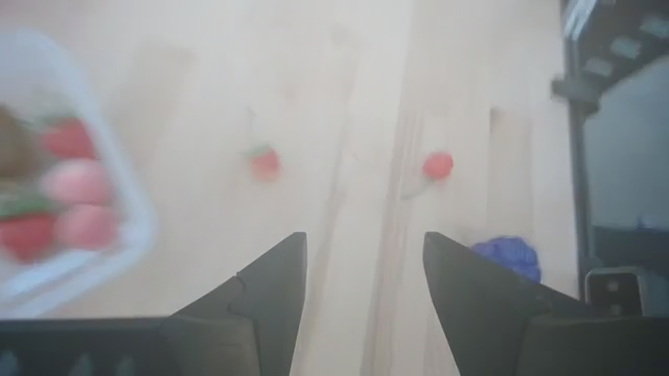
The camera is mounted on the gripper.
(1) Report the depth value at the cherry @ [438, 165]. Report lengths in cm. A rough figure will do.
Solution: Approximately 28 centimeters
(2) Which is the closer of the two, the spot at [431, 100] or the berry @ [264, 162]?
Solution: The berry @ [264, 162]
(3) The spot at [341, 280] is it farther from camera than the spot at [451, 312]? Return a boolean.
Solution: True
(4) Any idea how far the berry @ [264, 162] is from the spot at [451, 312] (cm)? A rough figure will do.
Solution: Approximately 20 centimeters
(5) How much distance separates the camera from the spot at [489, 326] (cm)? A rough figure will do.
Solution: Approximately 7 centimeters
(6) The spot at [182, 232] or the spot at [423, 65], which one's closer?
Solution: The spot at [182, 232]
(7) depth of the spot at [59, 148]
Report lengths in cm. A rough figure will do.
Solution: Approximately 22 centimeters
